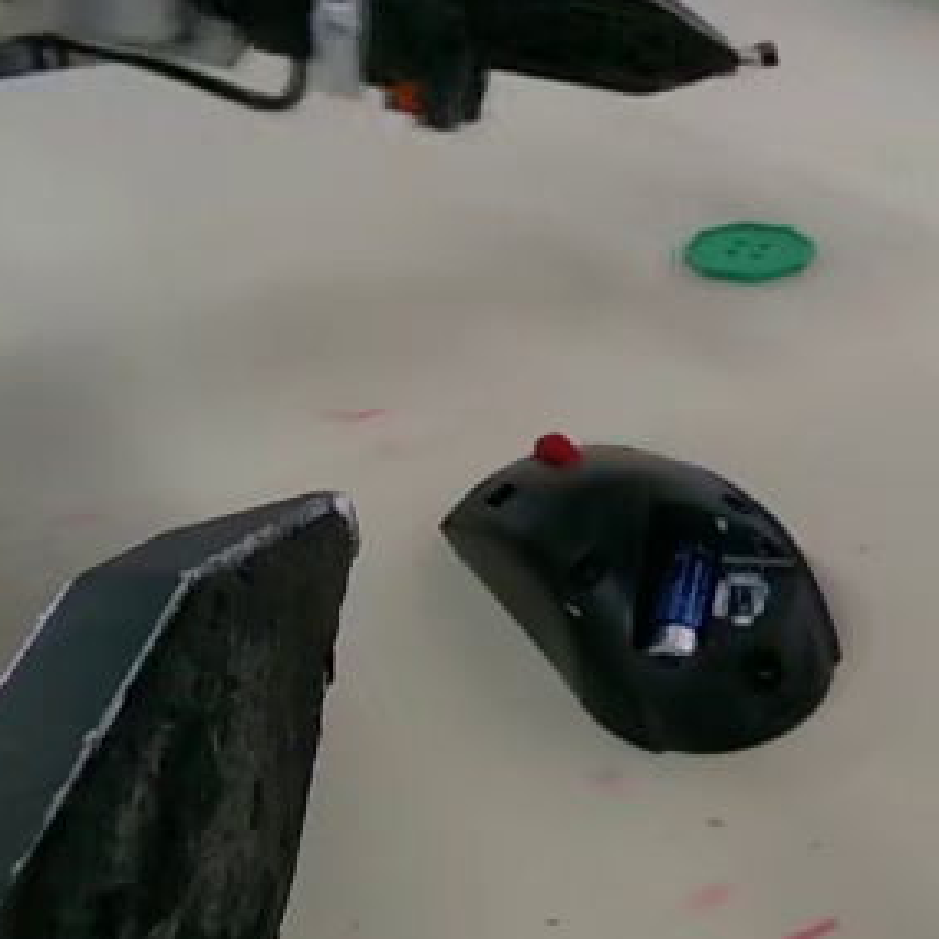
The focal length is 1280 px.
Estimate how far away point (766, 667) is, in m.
0.267
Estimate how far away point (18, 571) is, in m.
0.330
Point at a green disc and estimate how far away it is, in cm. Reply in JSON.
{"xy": [752, 248], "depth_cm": 48.0}
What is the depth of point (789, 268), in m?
0.464
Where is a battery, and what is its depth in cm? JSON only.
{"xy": [686, 591], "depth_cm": 27.5}
